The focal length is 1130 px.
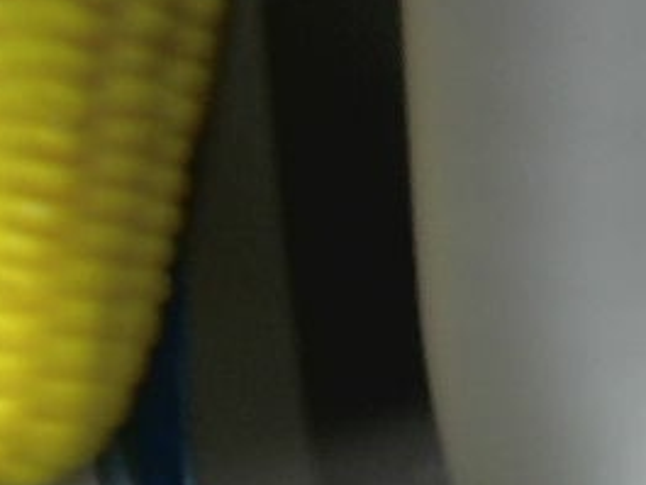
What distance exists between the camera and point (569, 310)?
9.7cm

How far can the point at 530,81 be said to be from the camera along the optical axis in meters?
0.10

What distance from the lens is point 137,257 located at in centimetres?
13.8

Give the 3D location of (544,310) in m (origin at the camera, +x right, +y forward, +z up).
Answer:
(0.019, 0.098, -0.006)

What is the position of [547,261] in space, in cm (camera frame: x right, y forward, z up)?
(1.9, 9.7, -0.2)

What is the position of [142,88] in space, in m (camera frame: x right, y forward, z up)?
(-0.020, 0.132, 0.017)

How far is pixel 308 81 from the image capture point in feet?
0.54

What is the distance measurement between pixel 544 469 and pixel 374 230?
7.4cm

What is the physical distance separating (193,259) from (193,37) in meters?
0.05

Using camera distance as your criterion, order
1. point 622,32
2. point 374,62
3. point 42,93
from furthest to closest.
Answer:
point 374,62 → point 42,93 → point 622,32

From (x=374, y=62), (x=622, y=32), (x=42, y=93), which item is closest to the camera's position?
(x=622, y=32)

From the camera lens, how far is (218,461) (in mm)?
179

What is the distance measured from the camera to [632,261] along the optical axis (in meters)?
0.09

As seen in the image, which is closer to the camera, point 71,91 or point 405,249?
point 71,91

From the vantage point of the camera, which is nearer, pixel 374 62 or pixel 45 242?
pixel 45 242

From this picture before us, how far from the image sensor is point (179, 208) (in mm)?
142

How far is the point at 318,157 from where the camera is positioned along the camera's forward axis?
0.550ft

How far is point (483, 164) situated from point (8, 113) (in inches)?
2.11

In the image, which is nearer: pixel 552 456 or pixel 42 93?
pixel 552 456

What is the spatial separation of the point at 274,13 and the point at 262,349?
0.05 meters

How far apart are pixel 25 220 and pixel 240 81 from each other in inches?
1.91

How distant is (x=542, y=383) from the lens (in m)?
0.10
